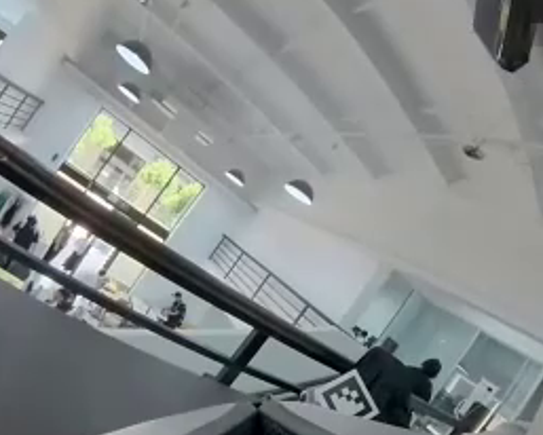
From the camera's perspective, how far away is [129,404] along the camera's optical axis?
20.46 inches

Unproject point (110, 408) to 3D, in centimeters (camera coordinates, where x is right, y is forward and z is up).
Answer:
(-29.0, 47.5, -33.9)

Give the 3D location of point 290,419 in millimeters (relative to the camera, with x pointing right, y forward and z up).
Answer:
(6, 89, -64)

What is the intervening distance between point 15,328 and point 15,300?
9.5cm

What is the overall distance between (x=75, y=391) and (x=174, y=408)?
0.741ft

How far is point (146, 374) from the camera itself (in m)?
0.655

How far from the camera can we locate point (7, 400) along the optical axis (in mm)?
336

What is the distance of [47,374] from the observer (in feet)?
1.448

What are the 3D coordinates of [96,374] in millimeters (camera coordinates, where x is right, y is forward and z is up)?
(-348, 535, -306)

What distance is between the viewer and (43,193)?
26.36 inches

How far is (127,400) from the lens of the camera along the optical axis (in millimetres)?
529

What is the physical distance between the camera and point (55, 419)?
0.371 meters

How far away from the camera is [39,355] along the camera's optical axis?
0.467m

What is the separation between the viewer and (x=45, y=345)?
503 mm
